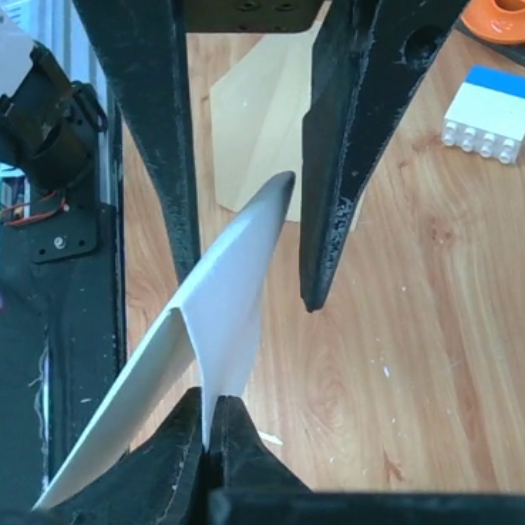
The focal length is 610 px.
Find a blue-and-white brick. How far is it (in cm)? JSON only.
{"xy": [498, 98], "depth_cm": 49.1}
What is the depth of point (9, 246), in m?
0.589
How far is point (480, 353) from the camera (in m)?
0.459
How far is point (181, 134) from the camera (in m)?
0.134
